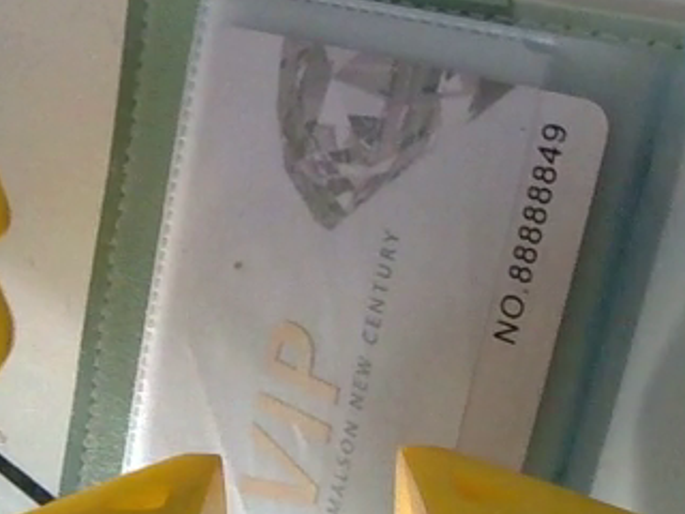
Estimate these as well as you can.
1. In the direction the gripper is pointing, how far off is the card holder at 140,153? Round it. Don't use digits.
Five centimetres.
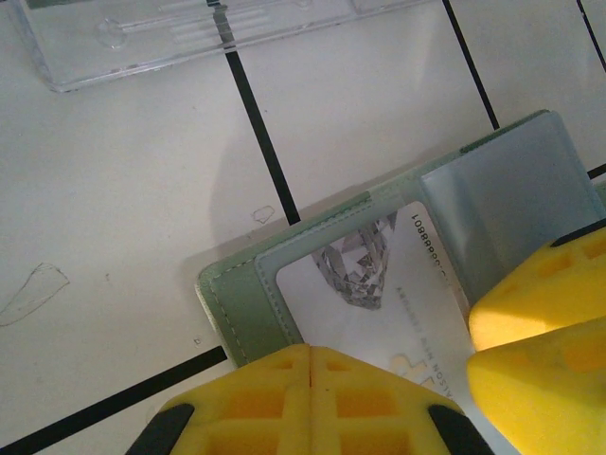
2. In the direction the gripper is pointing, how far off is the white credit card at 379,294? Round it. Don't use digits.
Two centimetres.
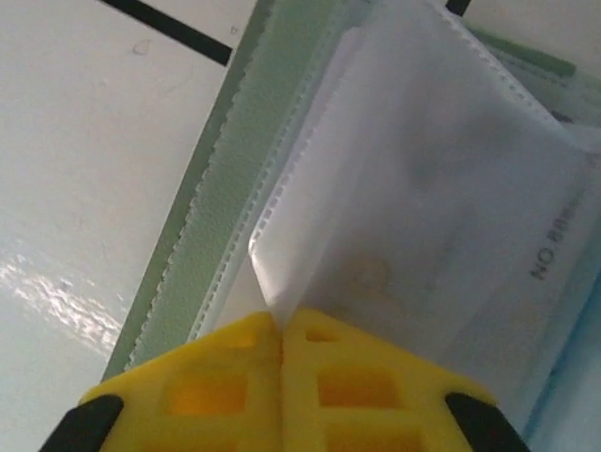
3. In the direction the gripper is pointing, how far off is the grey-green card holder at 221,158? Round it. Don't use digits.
Two centimetres.
